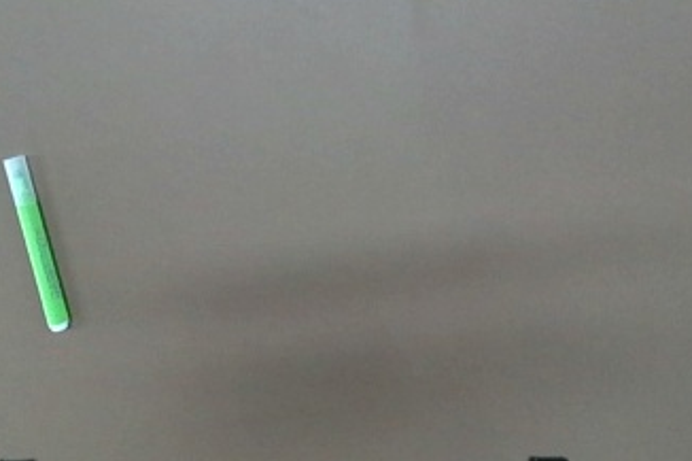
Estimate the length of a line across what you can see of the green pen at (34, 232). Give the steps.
Physical size ≈ 13.1 cm
Opposite edges: (14, 159), (62, 331)
Size in the image = √((62 − 14)² + (331 − 159)²) = 179 px
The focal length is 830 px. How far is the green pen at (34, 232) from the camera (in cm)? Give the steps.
Distance from the camera = focal length × physical size / size in the image = 830 × 13.1 / 179 = 60.7 cm
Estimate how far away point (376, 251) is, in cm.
59.1
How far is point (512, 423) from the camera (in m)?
0.602
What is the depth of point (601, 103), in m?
0.571
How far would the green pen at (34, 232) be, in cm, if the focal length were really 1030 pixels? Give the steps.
Distance from the camera = focal length × physical size / size in the image = 1030 × 13.1 / 179 = 75.4 cm
